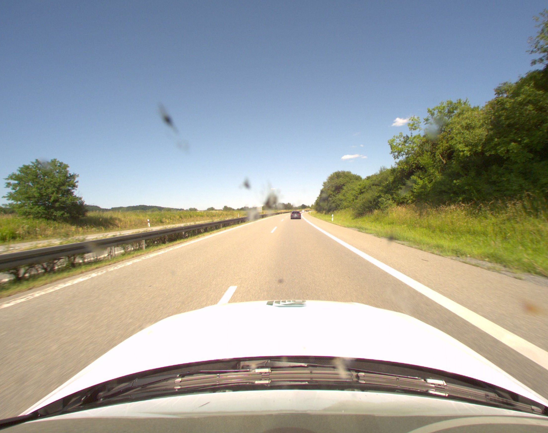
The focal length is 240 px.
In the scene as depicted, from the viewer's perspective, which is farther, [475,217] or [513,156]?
[475,217]

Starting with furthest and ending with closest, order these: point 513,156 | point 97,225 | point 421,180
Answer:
point 97,225 → point 421,180 → point 513,156

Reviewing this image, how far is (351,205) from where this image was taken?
39257 mm

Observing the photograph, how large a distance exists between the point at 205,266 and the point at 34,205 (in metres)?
30.9

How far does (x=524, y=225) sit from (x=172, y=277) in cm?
1292

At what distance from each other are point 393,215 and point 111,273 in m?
21.0

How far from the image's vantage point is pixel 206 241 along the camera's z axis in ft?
39.9

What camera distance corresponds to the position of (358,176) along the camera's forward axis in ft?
178

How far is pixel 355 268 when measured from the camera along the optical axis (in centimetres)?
615

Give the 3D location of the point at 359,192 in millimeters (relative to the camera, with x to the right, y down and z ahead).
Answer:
(13517, -3736, 37432)

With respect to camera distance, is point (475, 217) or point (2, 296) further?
point (475, 217)

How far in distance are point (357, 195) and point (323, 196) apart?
2892 cm

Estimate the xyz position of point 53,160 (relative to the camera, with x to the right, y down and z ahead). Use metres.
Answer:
(-24.08, -6.06, 27.24)

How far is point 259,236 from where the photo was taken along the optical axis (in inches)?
568

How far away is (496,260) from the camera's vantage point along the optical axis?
6.72 metres

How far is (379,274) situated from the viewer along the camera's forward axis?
221 inches

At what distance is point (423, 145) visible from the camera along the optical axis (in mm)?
20210

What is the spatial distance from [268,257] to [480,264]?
5.84 m

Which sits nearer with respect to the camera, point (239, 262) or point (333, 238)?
point (239, 262)

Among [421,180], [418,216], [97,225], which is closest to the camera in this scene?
[418,216]

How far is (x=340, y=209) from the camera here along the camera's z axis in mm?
47937

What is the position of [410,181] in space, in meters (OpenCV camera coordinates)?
(11.95, -3.02, 20.61)

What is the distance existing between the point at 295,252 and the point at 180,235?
8079 millimetres
